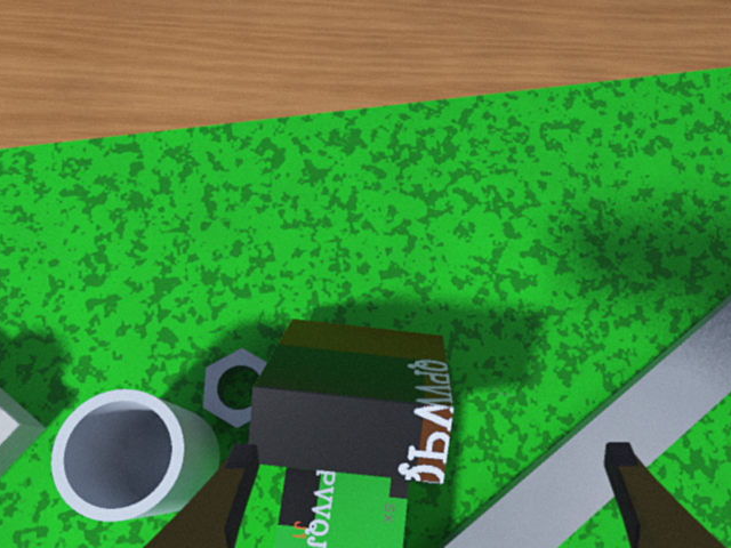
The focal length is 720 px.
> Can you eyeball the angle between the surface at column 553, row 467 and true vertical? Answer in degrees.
90°
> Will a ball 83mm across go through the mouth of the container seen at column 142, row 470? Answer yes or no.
No
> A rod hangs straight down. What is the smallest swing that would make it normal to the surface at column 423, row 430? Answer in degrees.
29°
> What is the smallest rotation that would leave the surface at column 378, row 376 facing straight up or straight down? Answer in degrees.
61°
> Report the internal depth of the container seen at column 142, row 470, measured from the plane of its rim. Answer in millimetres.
66mm
